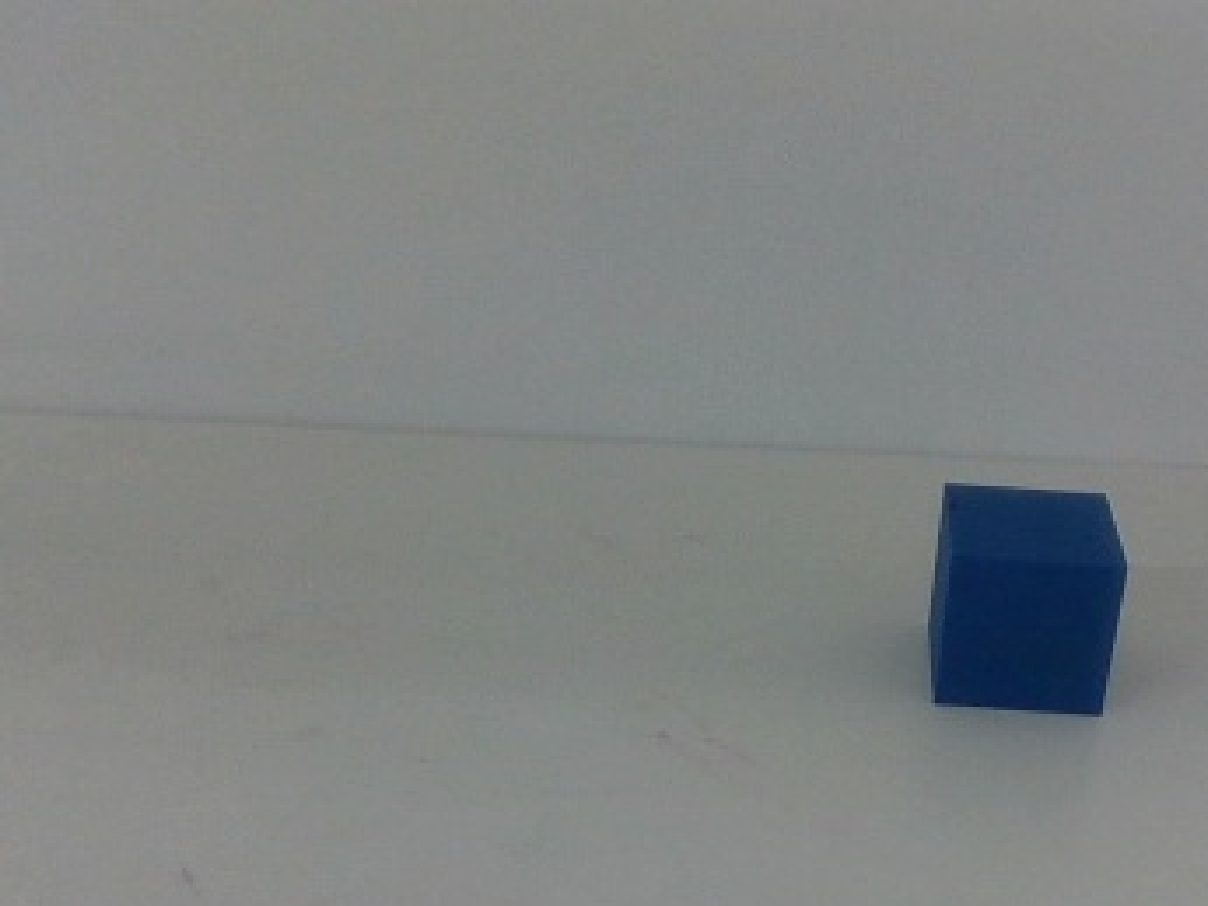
Operator: Can you tell whether the blue cube at (x=1031, y=564) is broader than 3.5 centimeters?
Robot: yes
Operator: how far away is the blue cube at (x=1031, y=564) from the camera in this shot
Robot: 44.6 centimeters
